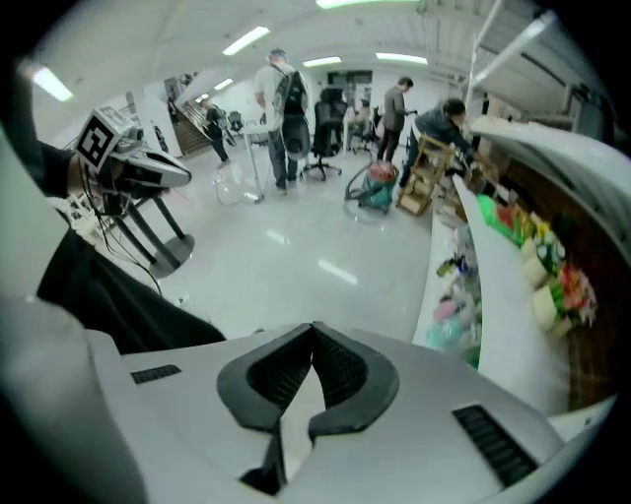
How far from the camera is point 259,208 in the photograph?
172.0 centimetres

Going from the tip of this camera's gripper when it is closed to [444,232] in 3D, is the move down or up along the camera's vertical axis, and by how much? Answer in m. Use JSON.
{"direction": "up", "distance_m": 0.192}

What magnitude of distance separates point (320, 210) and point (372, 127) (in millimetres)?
2681

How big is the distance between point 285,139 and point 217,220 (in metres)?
1.221

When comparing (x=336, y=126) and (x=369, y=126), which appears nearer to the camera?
(x=336, y=126)

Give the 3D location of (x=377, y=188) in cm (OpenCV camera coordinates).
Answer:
(64.6, -59.8, 136.8)

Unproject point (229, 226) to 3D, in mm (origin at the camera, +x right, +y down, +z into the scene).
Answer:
(-920, -233, 1512)

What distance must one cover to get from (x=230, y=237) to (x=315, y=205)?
101.1 centimetres

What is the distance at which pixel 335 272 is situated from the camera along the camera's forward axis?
1137 millimetres

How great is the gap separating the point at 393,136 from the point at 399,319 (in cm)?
263.0

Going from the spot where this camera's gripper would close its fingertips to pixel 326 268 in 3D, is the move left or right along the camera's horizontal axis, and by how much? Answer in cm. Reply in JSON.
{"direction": "right", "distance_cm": 11.8}

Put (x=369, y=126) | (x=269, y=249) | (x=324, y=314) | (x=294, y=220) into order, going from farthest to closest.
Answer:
(x=369, y=126)
(x=294, y=220)
(x=269, y=249)
(x=324, y=314)

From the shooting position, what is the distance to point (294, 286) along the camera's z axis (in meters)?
1.059

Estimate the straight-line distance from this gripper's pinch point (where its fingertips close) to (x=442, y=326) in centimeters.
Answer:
91.0

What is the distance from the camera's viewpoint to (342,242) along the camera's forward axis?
52.50 inches

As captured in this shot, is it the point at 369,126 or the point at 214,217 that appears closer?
the point at 214,217

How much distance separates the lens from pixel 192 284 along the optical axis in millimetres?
1044

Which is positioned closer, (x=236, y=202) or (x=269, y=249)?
(x=269, y=249)

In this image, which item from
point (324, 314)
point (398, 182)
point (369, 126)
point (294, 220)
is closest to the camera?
point (324, 314)

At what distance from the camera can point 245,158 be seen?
3110 mm

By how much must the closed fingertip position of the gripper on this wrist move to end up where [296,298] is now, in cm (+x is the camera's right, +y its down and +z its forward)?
(-10.7, 30.1, 89.3)

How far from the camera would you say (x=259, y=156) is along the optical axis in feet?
10.458

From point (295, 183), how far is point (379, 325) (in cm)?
205.1

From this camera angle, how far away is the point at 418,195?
1776 mm

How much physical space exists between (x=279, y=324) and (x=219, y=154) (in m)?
3.861

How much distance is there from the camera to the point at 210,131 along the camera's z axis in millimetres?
2351

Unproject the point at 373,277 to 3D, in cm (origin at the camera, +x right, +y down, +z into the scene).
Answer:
(46.9, 22.7, 109.6)
